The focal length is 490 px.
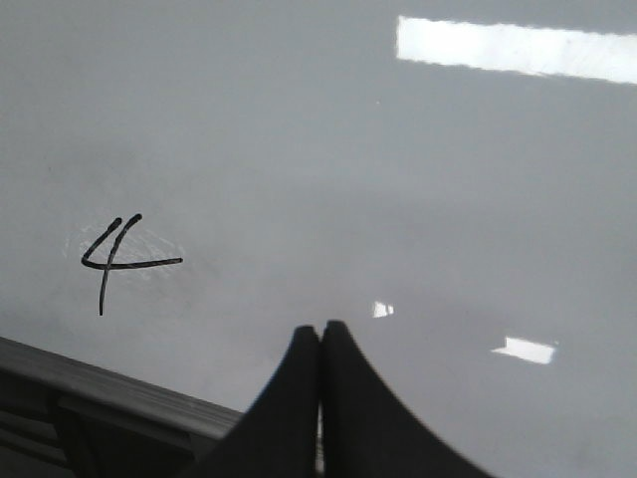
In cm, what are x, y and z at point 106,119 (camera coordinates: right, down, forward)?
(-14.8, -7.5, 33.6)

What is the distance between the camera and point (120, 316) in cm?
32.3

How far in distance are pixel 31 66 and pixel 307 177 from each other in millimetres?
221

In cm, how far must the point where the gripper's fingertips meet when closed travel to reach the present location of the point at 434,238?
17.9

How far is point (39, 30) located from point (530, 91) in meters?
0.333

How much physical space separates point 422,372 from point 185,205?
7.11 inches

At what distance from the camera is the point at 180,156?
32.2 centimetres

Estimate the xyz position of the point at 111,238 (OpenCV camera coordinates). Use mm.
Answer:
(-142, 7, 329)

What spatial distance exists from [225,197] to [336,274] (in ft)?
0.288

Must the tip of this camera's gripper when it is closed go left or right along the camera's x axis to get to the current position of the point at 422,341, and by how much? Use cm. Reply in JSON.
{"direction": "right", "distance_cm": 5.7}

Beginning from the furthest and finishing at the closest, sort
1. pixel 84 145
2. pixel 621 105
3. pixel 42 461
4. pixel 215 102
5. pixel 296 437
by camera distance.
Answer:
1. pixel 42 461
2. pixel 84 145
3. pixel 215 102
4. pixel 621 105
5. pixel 296 437

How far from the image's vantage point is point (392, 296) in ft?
0.937

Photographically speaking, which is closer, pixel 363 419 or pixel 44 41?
pixel 363 419

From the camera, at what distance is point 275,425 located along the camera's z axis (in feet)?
0.242

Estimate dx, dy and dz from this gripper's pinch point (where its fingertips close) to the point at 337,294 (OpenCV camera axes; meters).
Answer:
(0.009, 0.008, 0.176)

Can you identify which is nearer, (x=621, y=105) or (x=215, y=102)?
(x=621, y=105)

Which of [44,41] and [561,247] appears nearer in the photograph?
[561,247]

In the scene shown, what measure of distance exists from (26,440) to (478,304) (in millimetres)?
479

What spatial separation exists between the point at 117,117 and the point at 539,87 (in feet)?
0.878

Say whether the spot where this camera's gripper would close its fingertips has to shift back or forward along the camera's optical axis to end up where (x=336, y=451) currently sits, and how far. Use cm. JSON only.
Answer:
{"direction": "back", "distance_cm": 3.9}

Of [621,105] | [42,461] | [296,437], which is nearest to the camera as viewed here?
[296,437]

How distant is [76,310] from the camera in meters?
0.331

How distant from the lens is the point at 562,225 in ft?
0.877

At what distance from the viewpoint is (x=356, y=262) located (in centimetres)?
29.2

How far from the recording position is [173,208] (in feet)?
1.054

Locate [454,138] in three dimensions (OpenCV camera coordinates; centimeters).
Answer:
(7.7, -5.2, 28.4)

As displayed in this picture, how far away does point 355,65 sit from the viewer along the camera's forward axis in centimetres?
29.9
